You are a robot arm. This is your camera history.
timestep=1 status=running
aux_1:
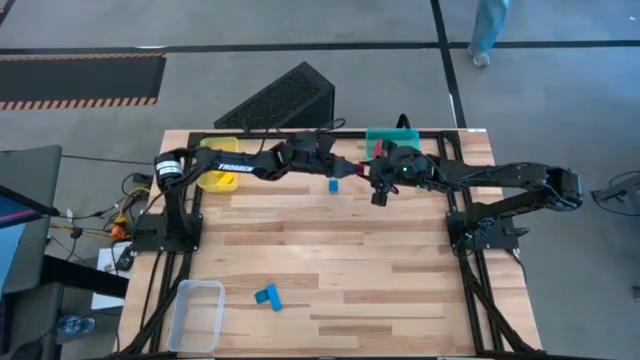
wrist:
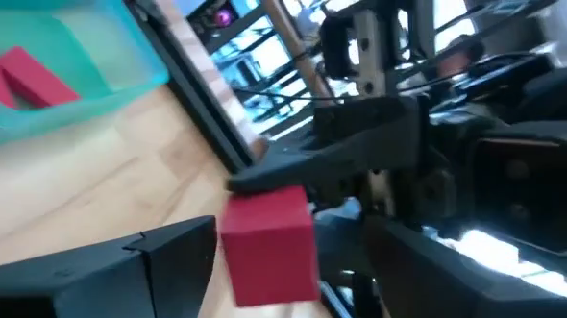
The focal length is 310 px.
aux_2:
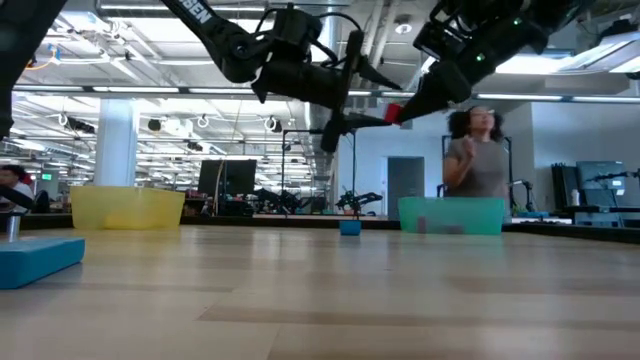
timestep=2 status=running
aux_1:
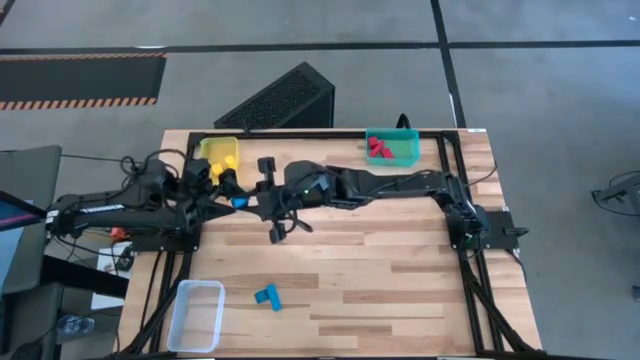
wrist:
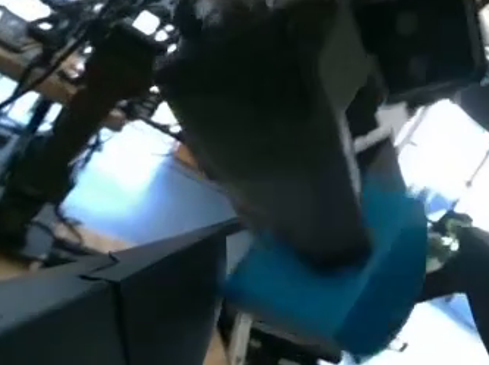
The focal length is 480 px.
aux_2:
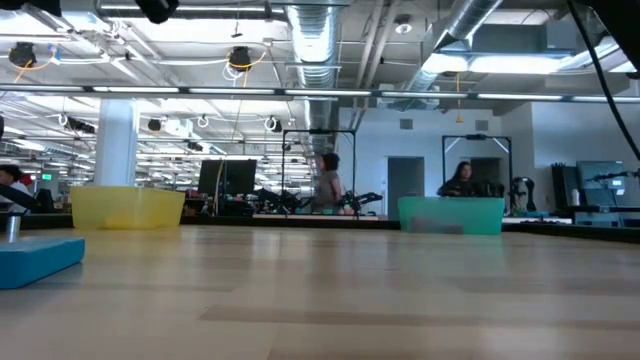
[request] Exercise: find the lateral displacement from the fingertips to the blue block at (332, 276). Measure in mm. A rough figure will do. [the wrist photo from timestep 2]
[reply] 4 millimeters to the left, more or less.
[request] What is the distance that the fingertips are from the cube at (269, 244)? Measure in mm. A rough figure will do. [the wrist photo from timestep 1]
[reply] Around 17 millimeters, I'd say.
